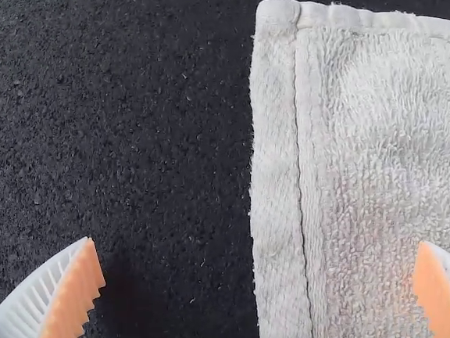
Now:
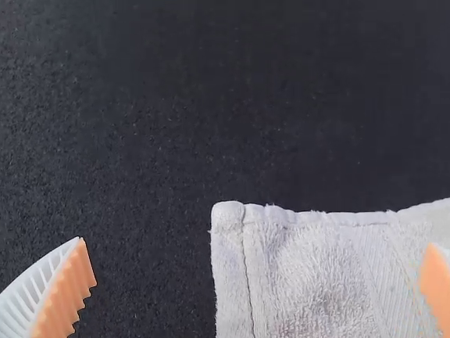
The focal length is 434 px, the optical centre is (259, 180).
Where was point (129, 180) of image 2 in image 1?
out of view
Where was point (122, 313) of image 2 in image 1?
out of view
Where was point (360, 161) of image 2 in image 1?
out of view
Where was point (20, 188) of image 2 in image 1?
out of view
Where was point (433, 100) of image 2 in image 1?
out of view
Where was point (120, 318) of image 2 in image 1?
out of view
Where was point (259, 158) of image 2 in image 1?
out of view
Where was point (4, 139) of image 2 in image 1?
out of view
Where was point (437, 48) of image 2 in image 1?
out of view
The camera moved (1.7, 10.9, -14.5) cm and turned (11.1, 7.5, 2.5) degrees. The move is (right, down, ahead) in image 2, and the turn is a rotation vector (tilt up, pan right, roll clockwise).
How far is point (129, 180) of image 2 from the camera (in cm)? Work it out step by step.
Match in image 1: out of view, so can't triangulate
Estimated depth ≈ 21.4 cm
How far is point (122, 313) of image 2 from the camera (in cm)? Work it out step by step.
Match in image 1: out of view, so can't triangulate
Estimated depth ≈ 18.4 cm
